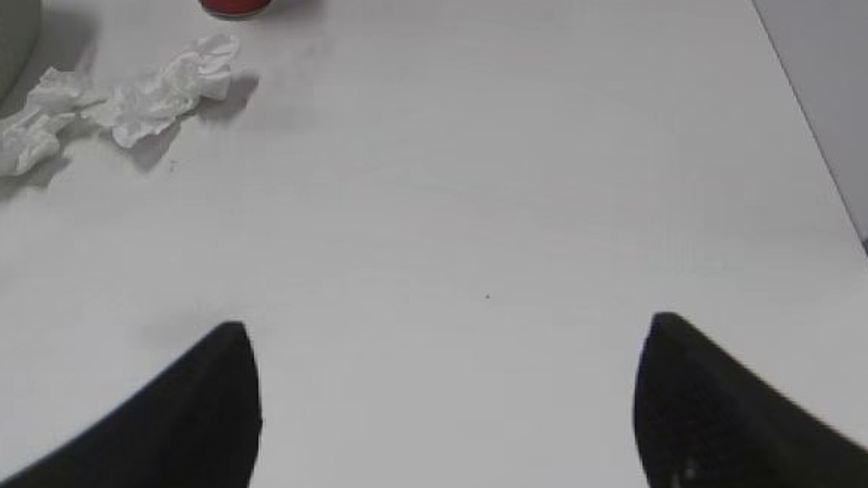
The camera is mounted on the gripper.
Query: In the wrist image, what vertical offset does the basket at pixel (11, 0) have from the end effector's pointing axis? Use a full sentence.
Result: In the tool frame, the up-or-down offset from the tool line to the basket is 1.3 centimeters up.
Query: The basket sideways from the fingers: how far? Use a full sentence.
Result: Centering the tool tip on the basket calls for a sideways translation of 25.8 centimeters to the left.
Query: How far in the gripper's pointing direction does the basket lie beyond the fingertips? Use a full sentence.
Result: Moving straight along its axis, the tool tip reaches the level of the basket after 36.7 centimeters.
